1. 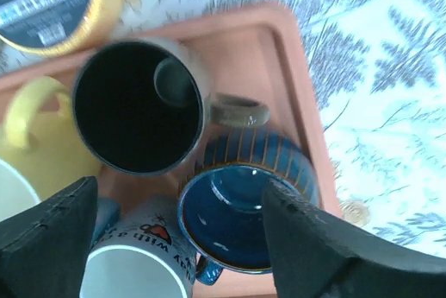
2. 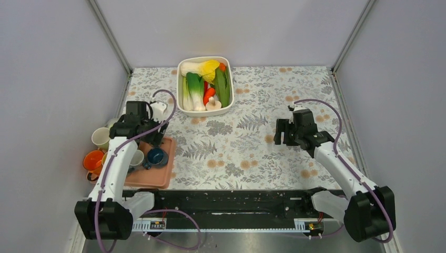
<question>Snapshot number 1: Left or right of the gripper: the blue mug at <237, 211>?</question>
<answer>Right</answer>
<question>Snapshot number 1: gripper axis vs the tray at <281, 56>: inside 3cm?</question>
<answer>No</answer>
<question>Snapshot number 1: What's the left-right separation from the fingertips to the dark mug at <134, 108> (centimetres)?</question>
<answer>Left by 2.8cm</answer>
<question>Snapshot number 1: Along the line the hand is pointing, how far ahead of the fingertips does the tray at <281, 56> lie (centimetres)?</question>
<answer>~11.1cm</answer>
